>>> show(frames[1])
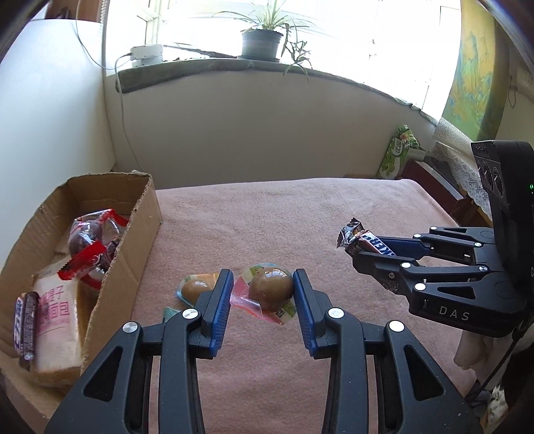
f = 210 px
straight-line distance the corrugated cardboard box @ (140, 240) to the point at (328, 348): 18 centimetres
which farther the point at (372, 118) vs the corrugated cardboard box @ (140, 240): the point at (372, 118)
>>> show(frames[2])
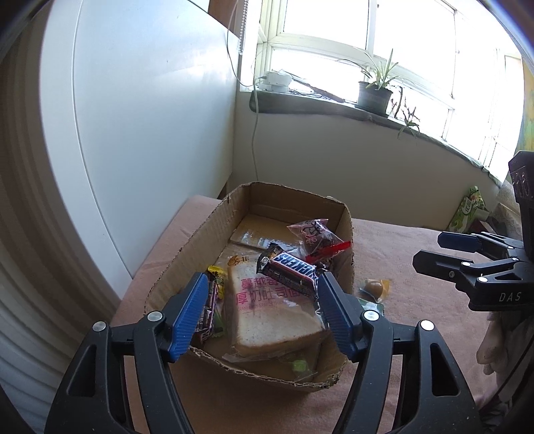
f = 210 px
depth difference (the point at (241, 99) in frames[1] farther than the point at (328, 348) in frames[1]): 50 centimetres
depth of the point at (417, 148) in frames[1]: 73 centimetres
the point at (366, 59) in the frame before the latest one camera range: 64 centimetres
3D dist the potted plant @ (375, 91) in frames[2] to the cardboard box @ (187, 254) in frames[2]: 79 centimetres
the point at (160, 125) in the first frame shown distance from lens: 54 centimetres
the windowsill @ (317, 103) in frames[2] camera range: 60 centimetres
